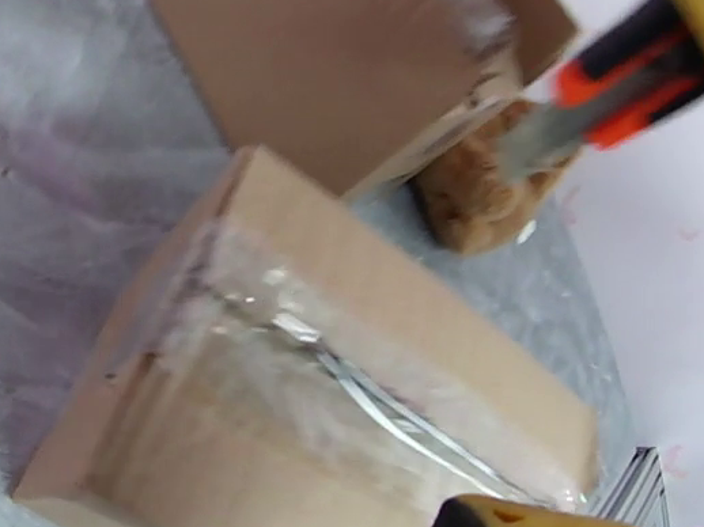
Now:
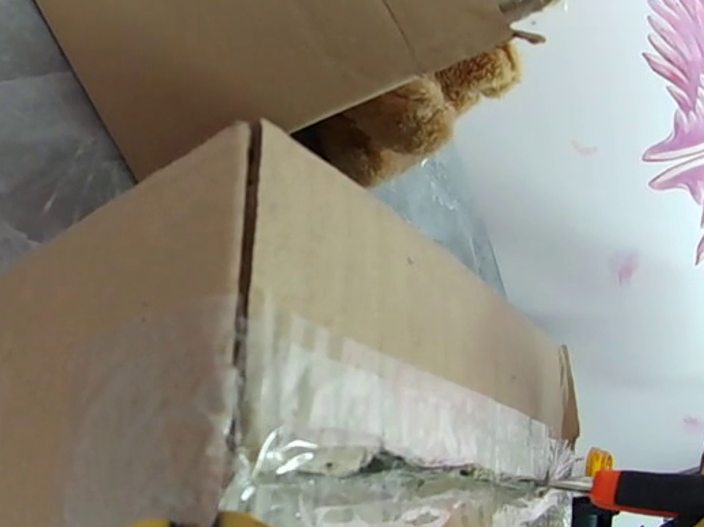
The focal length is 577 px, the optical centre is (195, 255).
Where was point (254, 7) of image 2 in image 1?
[337, 90]
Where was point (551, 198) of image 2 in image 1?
[661, 287]
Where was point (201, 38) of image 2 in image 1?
[308, 116]
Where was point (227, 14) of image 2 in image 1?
[322, 97]
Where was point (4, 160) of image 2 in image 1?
[175, 200]
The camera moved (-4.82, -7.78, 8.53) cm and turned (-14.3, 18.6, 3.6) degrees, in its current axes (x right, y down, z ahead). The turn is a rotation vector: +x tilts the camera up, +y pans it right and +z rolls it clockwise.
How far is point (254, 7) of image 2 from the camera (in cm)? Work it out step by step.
Match in image 1: (337, 90)
Lens distortion: too large to triangulate
Depth ≈ 20.2 cm
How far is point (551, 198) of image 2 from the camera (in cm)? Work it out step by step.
Match in image 1: (661, 287)
Lens distortion: too large to triangulate
Depth ≈ 61.8 cm
